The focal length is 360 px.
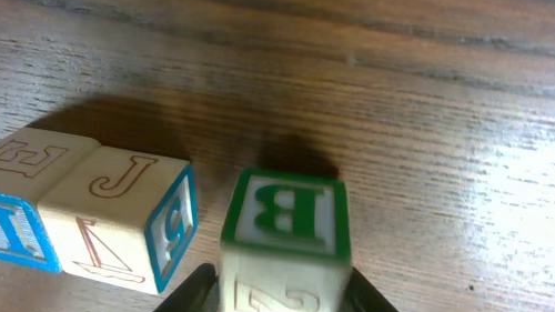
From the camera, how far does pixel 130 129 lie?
0.11 m

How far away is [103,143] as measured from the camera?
0.12 meters

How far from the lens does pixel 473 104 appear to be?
84mm

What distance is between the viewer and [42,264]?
0.345 feet

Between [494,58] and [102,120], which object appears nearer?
[494,58]

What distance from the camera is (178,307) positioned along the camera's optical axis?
0.07 m

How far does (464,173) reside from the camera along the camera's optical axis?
9.4 cm

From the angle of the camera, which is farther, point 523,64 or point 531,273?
point 531,273

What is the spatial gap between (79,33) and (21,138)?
41mm

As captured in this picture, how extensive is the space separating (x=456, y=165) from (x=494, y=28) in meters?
0.04

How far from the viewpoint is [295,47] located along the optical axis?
8.5cm

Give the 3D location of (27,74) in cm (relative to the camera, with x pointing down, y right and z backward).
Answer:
(-2.4, -7.5, -10.7)

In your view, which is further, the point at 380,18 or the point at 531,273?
the point at 531,273

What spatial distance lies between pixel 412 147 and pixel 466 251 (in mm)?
40

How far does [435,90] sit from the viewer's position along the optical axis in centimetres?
8.4

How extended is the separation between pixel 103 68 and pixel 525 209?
0.12 metres

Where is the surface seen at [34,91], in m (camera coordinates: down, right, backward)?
(-0.020, -0.075, -0.110)

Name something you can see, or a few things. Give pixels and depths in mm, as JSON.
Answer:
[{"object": "counter", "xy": [456, 119], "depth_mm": 86}, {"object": "green-printed block", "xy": [284, 229], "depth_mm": 84}]
